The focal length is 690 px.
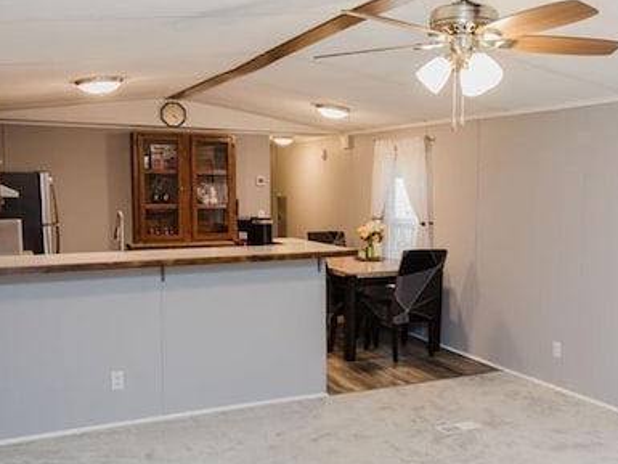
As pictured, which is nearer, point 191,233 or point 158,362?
point 158,362

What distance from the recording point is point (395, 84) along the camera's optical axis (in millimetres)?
4949

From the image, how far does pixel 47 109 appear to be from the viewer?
661 cm

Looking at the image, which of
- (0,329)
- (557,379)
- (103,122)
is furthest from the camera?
(103,122)

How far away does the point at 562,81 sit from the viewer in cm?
417

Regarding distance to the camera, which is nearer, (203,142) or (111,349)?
(111,349)

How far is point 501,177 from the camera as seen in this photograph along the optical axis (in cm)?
543

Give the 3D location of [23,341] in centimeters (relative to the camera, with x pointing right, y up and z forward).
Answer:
(-163, -63, 412)

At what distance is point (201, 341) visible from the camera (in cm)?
454

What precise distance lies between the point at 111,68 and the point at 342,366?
282cm

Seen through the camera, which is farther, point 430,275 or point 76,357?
point 430,275

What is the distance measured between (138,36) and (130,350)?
190cm

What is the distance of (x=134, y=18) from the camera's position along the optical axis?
316 cm

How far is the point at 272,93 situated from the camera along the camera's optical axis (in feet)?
19.8

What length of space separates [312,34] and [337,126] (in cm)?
368

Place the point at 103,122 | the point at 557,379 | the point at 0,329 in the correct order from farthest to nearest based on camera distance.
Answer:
the point at 103,122
the point at 557,379
the point at 0,329

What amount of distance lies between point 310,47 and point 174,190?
3514 mm

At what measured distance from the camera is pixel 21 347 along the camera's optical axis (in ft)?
13.5

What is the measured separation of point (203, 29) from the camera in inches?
138

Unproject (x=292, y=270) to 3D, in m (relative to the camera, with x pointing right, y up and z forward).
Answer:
(-0.10, -0.27, 4.77)

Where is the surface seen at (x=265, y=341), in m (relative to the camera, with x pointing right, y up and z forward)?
(-0.29, -0.74, 4.70)

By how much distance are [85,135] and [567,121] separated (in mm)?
4697

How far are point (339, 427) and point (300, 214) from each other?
5.42 m
